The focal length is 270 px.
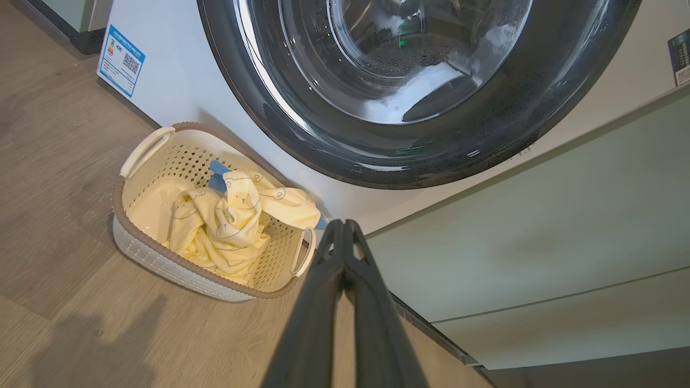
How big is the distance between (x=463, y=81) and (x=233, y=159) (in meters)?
0.400

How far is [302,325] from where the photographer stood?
6.3 centimetres

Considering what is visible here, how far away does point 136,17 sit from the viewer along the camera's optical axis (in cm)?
38.3

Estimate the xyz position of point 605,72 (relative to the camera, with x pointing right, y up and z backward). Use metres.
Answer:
(0.310, 0.138, -0.294)

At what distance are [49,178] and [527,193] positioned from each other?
0.761 meters

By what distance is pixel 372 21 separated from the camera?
346 millimetres

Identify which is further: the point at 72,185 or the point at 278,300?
the point at 278,300

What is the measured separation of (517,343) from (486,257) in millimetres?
462

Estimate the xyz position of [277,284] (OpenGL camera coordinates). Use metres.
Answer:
(-0.112, -0.163, -0.445)

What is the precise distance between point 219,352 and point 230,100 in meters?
0.430

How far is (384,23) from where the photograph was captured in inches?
13.51

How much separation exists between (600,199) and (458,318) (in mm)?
508

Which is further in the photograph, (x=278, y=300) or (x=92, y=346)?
(x=278, y=300)

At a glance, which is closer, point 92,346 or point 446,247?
point 92,346

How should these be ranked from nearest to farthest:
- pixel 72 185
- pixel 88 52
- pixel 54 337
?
pixel 54 337
pixel 72 185
pixel 88 52

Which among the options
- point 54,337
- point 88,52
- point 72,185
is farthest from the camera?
point 88,52

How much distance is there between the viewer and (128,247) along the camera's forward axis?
36.2 centimetres

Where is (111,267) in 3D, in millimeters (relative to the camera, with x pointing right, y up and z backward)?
(-354, -120, -390)

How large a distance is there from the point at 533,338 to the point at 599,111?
28.35 inches

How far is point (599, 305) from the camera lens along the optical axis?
1.937 feet

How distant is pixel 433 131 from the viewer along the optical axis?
1.232 feet

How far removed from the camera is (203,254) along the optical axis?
0.425m

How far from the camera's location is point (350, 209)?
54.7cm
